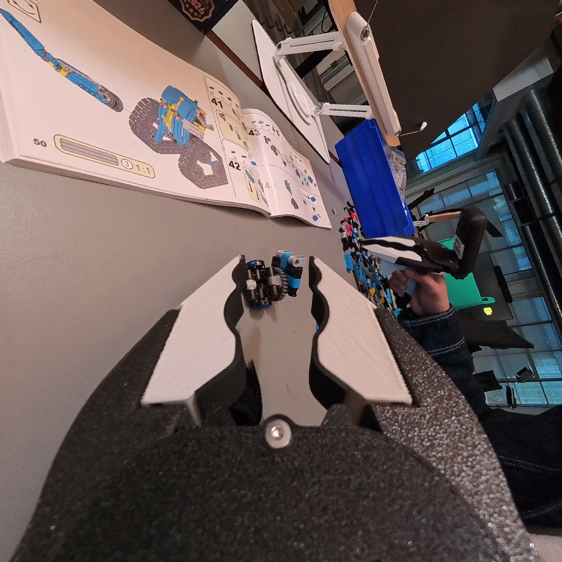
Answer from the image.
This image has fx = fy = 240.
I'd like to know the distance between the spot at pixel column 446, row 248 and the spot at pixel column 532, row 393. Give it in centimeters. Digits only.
689.4
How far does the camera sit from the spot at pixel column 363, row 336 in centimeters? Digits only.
8.1
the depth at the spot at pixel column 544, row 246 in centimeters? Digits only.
472.7
